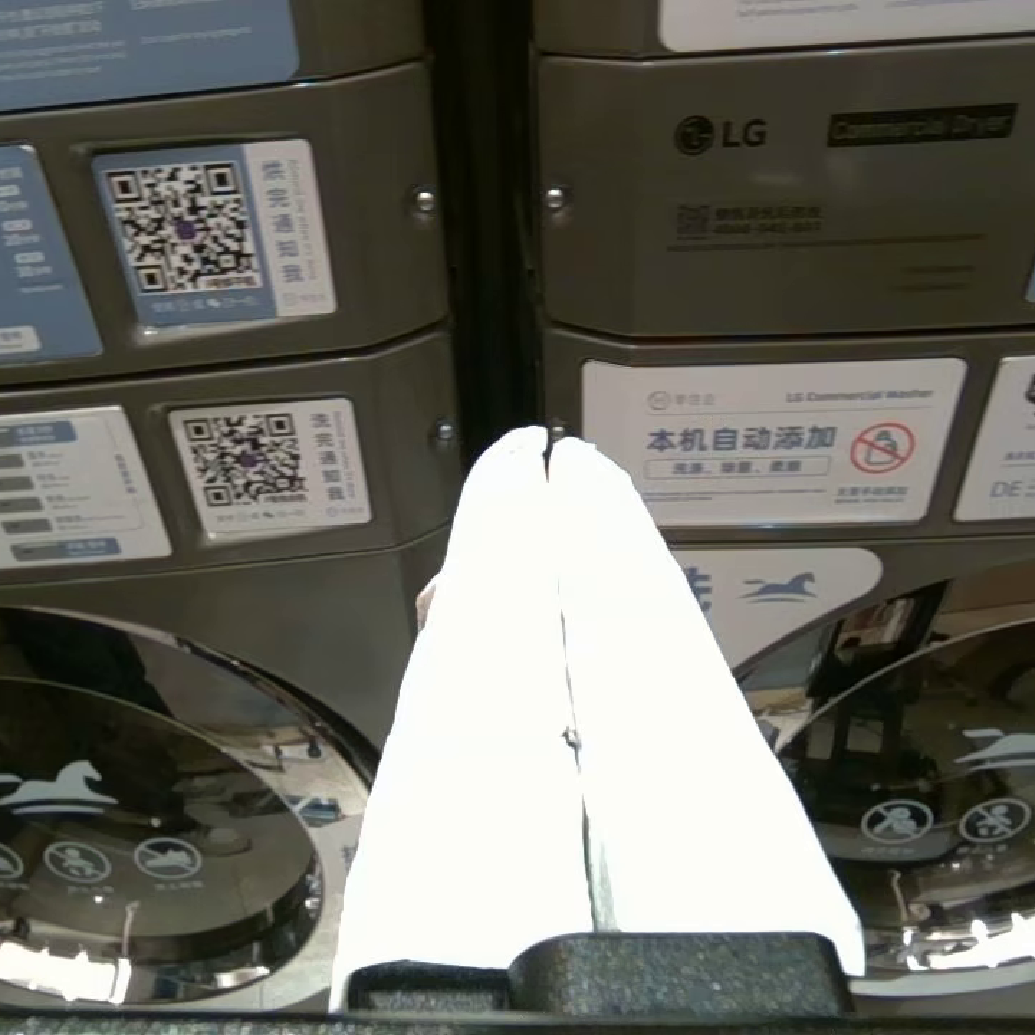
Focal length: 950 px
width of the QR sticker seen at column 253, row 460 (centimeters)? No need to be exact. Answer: 10 centimeters
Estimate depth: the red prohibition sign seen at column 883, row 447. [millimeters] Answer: 521 millimeters
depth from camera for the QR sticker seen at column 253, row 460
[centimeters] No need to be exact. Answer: 55 centimeters
